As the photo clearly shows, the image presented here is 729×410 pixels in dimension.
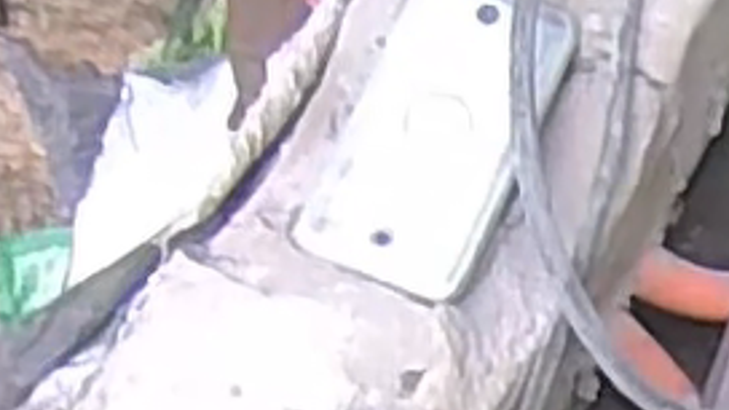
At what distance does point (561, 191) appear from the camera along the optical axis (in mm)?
527

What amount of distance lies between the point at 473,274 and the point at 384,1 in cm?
10.2

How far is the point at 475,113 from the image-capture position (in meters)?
0.524

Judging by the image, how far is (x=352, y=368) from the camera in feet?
1.642

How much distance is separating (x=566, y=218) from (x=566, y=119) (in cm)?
3.3

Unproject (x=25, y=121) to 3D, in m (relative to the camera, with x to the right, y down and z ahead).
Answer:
(-0.157, -0.038, 0.788)

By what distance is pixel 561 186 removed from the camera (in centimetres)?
52.7

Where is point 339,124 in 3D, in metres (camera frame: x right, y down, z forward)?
(-0.008, -0.026, 0.537)

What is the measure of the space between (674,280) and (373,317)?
0.172 m

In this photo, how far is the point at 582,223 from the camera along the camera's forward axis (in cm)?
52.1

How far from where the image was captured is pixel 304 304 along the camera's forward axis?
51.0 centimetres

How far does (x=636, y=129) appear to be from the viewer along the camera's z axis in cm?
52.5

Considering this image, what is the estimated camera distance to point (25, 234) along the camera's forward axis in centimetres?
77.2

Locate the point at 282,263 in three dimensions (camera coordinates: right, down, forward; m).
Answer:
(-0.026, 0.019, 0.518)

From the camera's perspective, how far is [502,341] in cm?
51.4
